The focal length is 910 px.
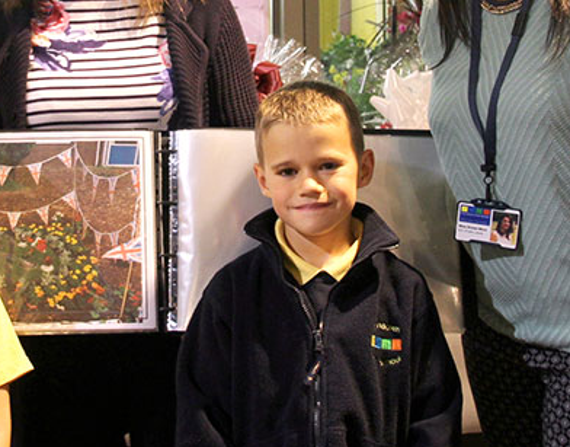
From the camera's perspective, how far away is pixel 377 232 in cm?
141

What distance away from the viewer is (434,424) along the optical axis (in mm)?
1376

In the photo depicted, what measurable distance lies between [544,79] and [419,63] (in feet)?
4.13

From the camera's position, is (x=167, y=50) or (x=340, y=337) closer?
(x=340, y=337)

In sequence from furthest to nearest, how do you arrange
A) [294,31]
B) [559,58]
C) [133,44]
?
[294,31] > [133,44] > [559,58]

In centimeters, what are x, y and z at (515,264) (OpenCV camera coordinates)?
(35, 6, 141)

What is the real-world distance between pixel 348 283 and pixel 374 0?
2010 mm

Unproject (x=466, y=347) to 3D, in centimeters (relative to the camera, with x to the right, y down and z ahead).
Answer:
(30, 20, 156)

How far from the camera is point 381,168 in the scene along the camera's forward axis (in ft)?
5.26

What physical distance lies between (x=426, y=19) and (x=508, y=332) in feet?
1.74

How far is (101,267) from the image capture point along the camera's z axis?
4.86ft

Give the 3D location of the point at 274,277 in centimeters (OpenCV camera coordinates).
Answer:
(-2, 8, 139)

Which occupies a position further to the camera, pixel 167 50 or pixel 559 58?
pixel 167 50

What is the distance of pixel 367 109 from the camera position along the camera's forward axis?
106 inches

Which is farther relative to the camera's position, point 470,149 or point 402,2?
point 402,2

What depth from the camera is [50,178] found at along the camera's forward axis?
149 centimetres

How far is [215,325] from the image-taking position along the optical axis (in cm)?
139

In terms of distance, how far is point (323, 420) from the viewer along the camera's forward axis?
1.32 meters

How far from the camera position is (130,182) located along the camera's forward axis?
1.49 m

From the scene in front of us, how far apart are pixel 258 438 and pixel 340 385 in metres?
0.15

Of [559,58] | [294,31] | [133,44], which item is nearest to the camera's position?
[559,58]

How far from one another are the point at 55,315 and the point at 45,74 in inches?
18.2

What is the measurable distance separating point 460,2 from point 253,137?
40 centimetres
